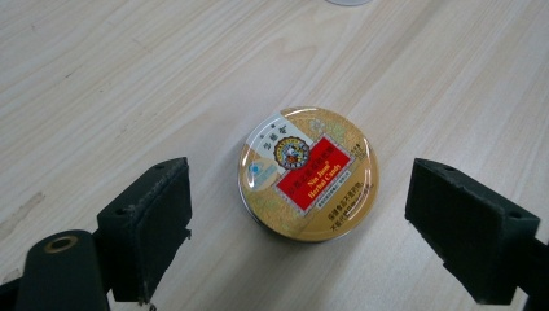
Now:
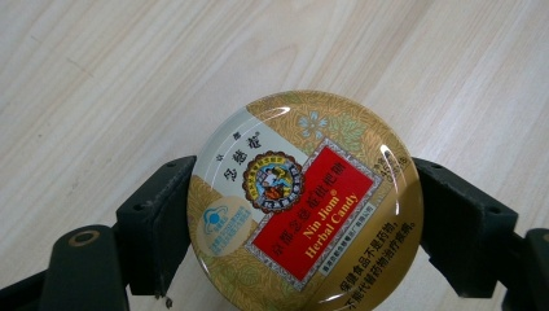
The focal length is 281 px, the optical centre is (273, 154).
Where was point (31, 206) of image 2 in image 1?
[84, 143]
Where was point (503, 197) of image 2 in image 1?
[485, 174]
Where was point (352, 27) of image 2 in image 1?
[361, 38]
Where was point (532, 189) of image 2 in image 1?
[510, 170]
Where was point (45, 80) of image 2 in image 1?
[113, 52]
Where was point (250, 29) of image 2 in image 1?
[280, 32]
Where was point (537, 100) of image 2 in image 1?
[510, 102]
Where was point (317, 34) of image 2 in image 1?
[333, 40]
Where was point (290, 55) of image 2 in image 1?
[311, 52]
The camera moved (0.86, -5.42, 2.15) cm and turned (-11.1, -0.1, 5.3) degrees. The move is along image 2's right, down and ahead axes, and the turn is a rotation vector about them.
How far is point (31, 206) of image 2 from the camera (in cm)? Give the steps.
In image 1: (84, 143)
Lens distortion: small
With the camera's turn undone = (84, 143) rotated by (11.1, 0.1, -5.3) degrees = (78, 106)
Shift in y = 106 - 206 = -100 px
Pixels from centre = 106 - 154 = -48 px
Depth = (focal length · move down - pixels from centre · move ahead) / shift = (281 · (-5.42) - (-48) · 2.15) / (-100) = (-1523.02 - (-103.2)) / (-100) = -1419.82 / (-100) = 14.2 cm
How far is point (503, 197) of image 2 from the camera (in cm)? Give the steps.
In image 1: (485, 174)
Lens distortion: small
With the camera's turn undone = (485, 174) rotated by (11.1, 0.1, -5.3) degrees = (487, 99)
Shift in y = 99 - 197 = -98 px
Pixels from centre = 99 - 154 = -55 px
Depth = (focal length · move down - pixels from centre · move ahead) / shift = (281 · (-5.42) - (-55) · 2.15) / (-98) = (-1523.02 - (-118.25)) / (-98) = -1404.77 / (-98) = 14.3 cm
